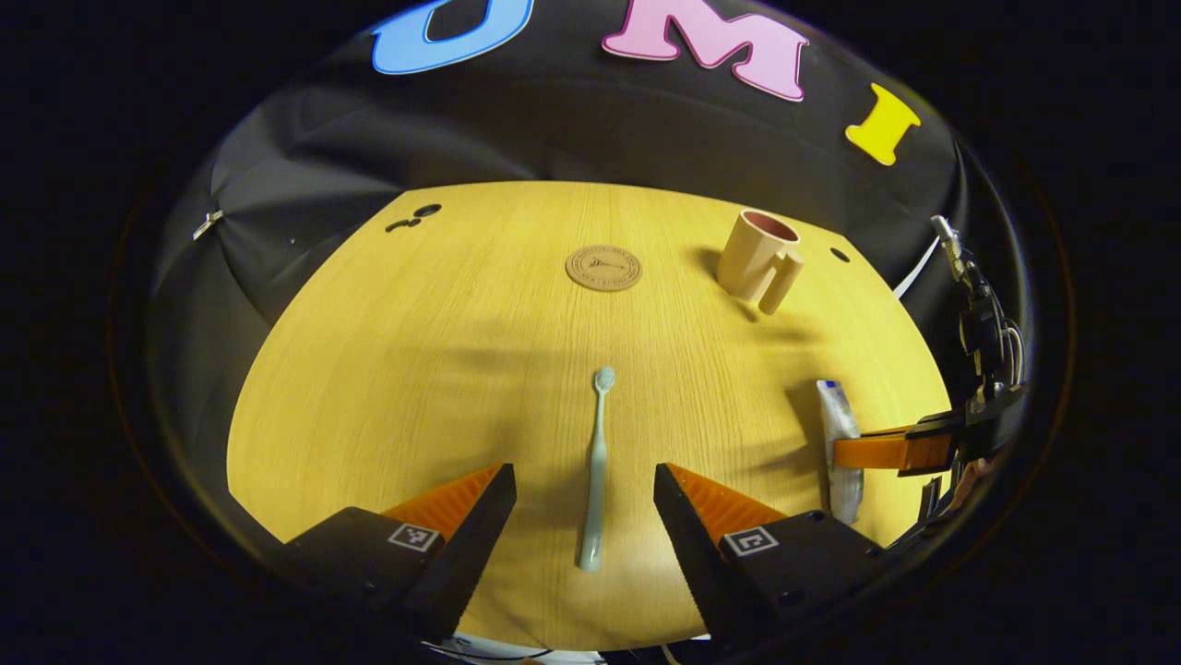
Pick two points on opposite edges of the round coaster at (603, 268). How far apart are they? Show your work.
Actual size ≈ 9.4 cm
Edge pixels: (565, 268), (641, 268)
Apparent size = 641 − 565 = 76 px
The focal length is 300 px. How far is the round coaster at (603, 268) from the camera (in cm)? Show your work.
Depth = focal length × actual size ÷ apparent size = 300 × 9.4 ÷ 76 = 37.1 cm
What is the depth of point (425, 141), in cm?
38.7
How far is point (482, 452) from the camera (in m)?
0.189
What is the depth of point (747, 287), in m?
0.310
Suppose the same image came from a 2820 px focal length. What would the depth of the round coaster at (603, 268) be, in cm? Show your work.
Depth = focal length × actual size ÷ apparent size = 2820 × 9.4 ÷ 76 = 348.8 cm
